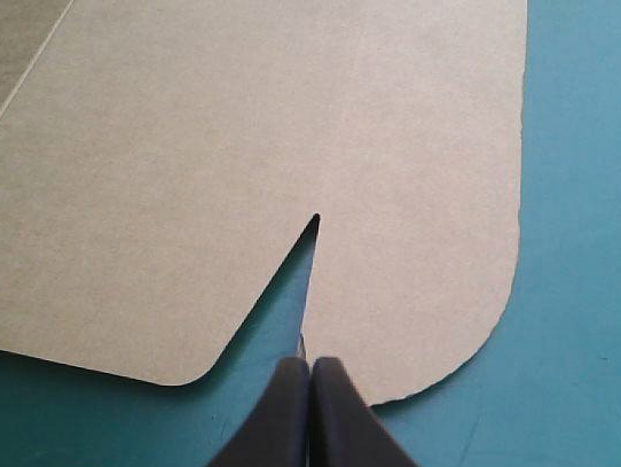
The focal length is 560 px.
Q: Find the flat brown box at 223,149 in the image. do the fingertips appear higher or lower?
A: Lower
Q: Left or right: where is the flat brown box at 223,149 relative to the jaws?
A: Left
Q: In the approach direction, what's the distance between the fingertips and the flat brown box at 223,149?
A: 8.0 in
